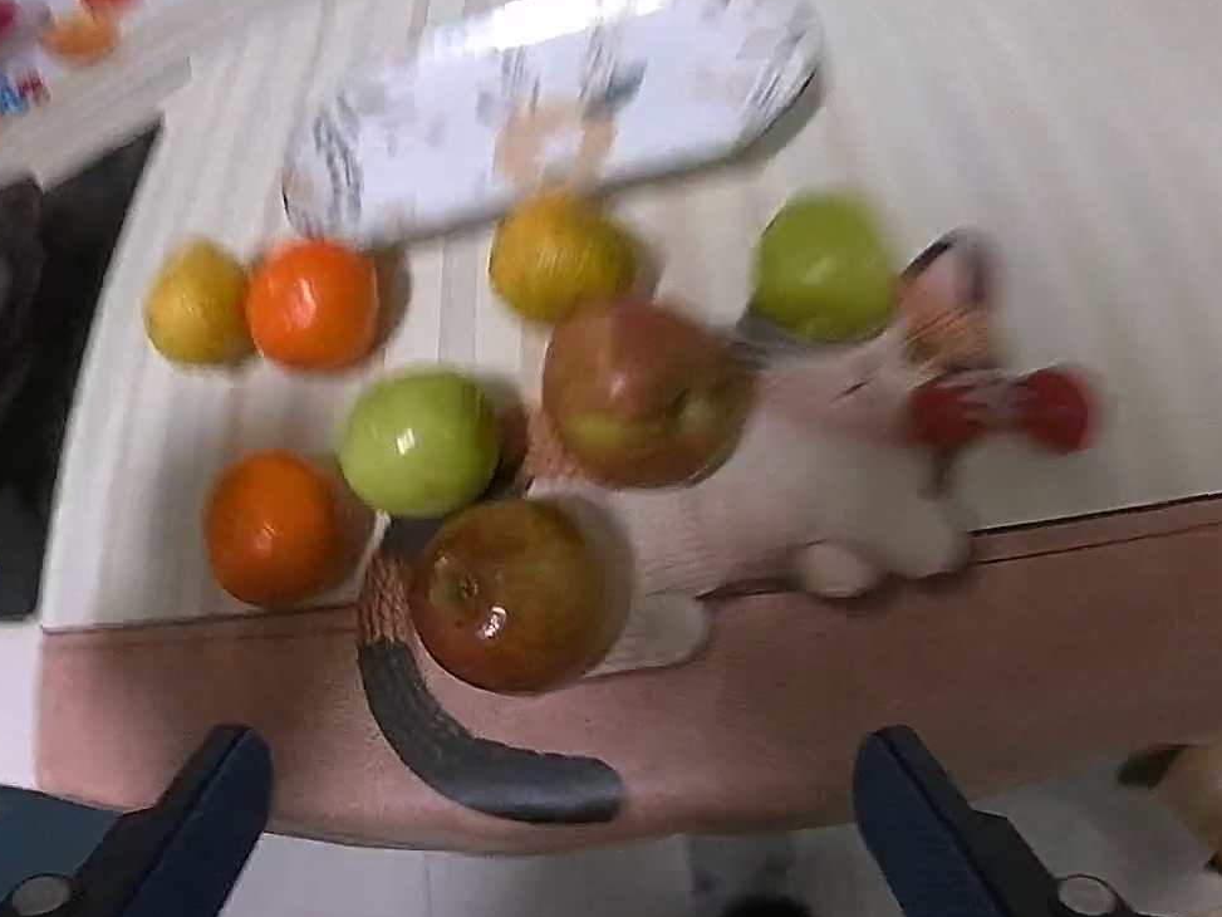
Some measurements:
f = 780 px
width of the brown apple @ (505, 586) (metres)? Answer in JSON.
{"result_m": 0.064}

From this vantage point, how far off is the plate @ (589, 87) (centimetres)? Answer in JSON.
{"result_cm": 36.0}

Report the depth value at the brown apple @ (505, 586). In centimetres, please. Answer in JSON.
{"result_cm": 23.7}

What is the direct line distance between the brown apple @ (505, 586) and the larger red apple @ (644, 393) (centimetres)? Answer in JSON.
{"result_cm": 7.3}

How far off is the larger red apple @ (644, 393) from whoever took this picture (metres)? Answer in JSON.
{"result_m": 0.239}

